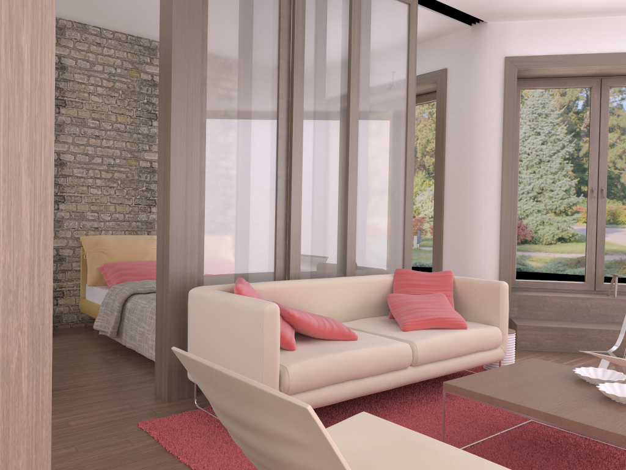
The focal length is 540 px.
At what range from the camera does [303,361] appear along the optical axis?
9.35 feet

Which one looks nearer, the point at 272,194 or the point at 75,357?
the point at 272,194

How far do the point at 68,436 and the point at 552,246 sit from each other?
4926 millimetres

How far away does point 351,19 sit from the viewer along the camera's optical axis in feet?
14.4

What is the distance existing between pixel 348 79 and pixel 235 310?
7.68 feet

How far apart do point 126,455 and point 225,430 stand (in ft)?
1.74

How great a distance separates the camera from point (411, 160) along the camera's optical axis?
486cm

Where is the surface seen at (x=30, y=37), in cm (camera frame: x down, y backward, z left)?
(-18, -49, 26)

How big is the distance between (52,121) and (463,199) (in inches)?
219

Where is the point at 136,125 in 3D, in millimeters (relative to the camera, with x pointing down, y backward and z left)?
(-1241, -6164, 2012)

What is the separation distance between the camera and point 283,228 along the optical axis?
13.5 ft

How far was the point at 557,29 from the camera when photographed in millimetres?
5404

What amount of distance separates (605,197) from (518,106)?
4.30 feet

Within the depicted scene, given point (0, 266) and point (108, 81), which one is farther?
point (108, 81)

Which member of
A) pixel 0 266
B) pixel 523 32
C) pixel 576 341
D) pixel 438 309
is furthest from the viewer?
pixel 523 32

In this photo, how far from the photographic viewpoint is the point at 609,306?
535 cm

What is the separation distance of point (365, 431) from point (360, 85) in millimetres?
3101

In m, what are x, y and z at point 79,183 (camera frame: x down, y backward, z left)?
(-0.55, -5.79, 2.50)

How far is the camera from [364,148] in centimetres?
451

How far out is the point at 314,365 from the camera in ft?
9.39

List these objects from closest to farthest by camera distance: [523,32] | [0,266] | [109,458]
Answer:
[0,266] → [109,458] → [523,32]

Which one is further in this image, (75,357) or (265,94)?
(75,357)

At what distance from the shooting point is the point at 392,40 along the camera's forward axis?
185 inches
